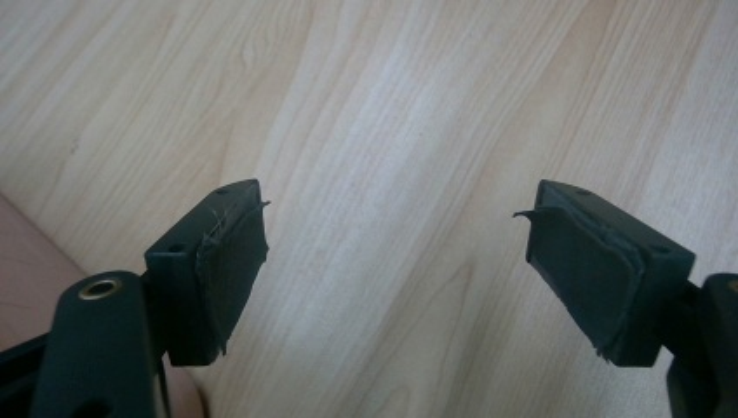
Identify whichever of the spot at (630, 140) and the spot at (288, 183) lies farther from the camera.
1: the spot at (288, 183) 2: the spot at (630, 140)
1
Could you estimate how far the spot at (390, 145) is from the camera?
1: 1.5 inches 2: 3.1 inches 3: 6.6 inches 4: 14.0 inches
3
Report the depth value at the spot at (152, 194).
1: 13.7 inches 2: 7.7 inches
2
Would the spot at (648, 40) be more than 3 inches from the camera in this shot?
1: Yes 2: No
1
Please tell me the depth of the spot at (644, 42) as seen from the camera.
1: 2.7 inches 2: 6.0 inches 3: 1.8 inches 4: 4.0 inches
2
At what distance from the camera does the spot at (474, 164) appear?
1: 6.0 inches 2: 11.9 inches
1
